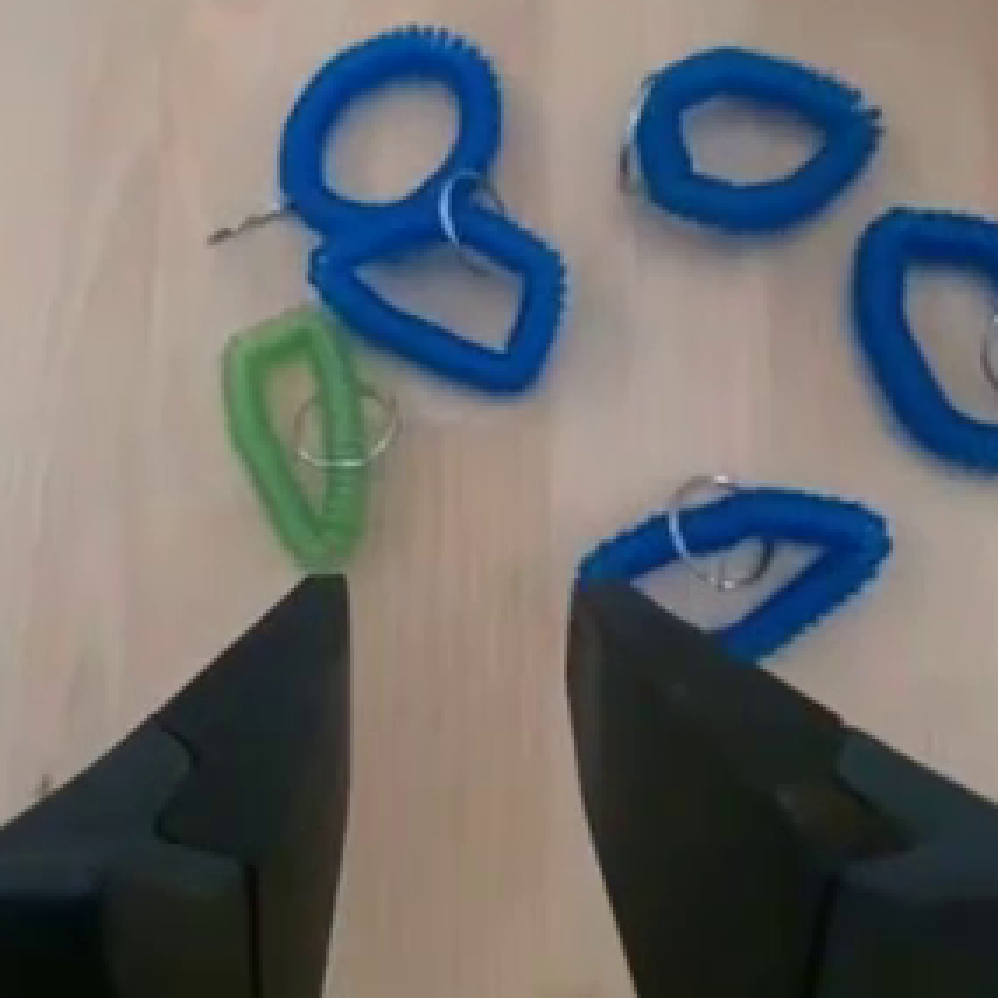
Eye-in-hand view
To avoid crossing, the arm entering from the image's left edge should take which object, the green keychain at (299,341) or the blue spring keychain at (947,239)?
The green keychain
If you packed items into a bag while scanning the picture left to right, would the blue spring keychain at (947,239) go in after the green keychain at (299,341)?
Yes
